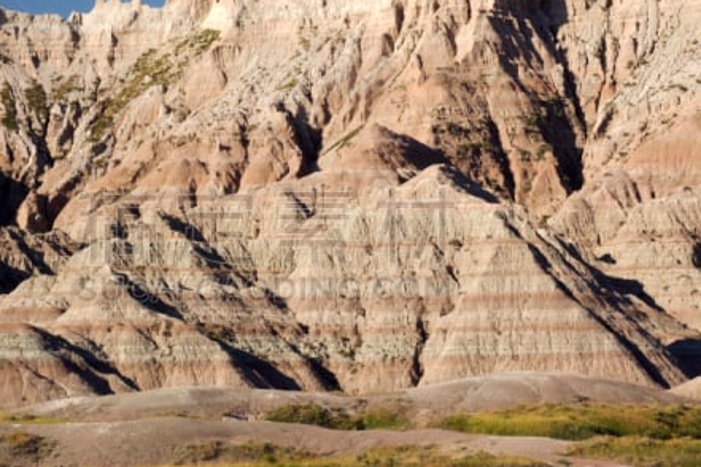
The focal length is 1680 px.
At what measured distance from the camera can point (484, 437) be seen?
260ft

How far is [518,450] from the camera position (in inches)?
2875

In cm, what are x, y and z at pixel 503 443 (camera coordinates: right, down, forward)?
(681, 942, 7556)

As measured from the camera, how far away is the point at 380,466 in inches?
2586

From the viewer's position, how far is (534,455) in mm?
71539

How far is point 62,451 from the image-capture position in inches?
3105

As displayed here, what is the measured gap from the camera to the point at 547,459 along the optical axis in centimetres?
6798

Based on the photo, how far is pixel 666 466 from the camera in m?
76.9

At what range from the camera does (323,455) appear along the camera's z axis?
78449 mm

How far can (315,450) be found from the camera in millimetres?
79556

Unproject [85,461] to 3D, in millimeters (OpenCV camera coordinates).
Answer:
(-12231, 10522, 76943)
